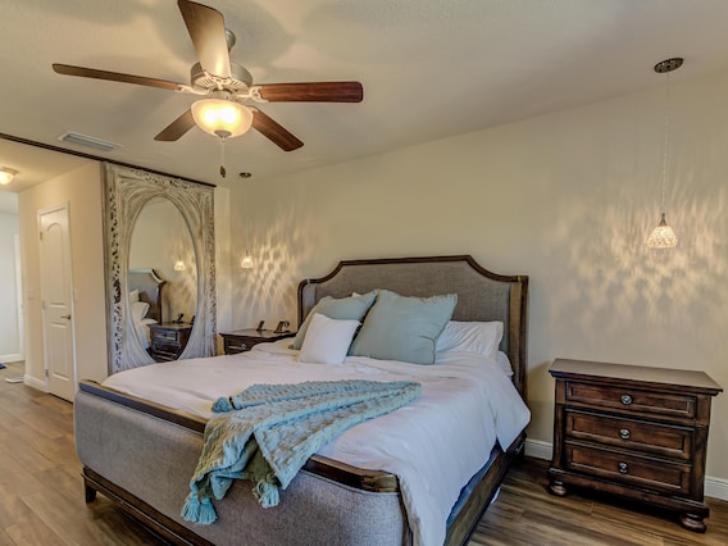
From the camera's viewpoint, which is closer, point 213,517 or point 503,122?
point 213,517

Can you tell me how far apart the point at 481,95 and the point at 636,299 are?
1.65m

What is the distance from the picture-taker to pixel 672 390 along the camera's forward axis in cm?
207

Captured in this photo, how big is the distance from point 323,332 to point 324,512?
1551 mm

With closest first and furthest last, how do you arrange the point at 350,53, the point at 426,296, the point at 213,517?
the point at 213,517 → the point at 350,53 → the point at 426,296

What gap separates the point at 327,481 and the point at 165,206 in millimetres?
3809

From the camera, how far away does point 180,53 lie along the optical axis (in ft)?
6.24

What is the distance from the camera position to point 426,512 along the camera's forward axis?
1142 mm

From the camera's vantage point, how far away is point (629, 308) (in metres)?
2.55

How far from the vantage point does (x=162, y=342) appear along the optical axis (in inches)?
159

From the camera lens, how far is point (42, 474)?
2.46 metres

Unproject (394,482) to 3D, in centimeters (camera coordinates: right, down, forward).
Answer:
(8, 60, 110)

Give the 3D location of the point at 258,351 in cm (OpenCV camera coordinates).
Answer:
(-84, 63, 299)

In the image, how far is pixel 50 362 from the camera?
4280 mm

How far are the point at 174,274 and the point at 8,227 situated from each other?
173 inches

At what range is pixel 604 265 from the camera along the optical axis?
263 cm

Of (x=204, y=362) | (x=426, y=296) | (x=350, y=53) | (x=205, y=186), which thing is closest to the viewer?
(x=350, y=53)

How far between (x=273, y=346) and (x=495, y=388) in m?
1.78

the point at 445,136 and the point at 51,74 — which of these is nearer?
the point at 51,74

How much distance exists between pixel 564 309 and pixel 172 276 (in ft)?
12.5

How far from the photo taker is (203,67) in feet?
5.20

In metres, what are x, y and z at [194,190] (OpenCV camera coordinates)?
(-1.98, -0.96, 4.34)
